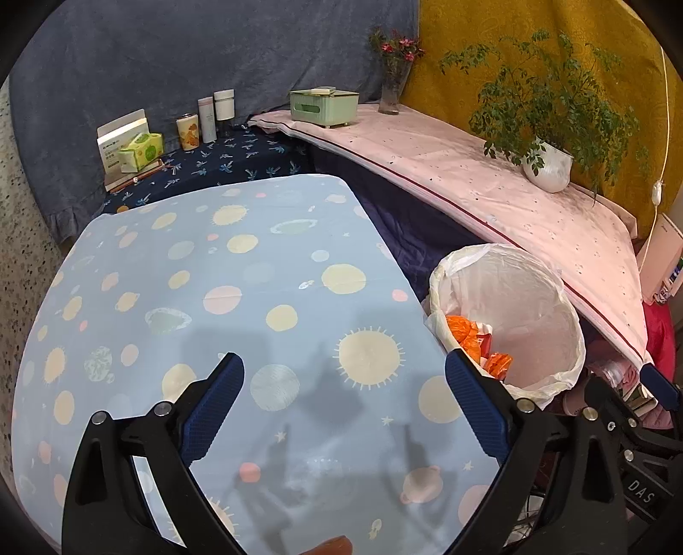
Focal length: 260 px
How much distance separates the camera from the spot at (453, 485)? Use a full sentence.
The depth at the spot at (453, 485) is 15.8 centimetres.
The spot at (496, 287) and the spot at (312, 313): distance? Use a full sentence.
distance from the spot at (496, 287) to the spot at (312, 313) is roughly 32.1 centimetres
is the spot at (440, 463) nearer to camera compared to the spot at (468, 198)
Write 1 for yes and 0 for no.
1
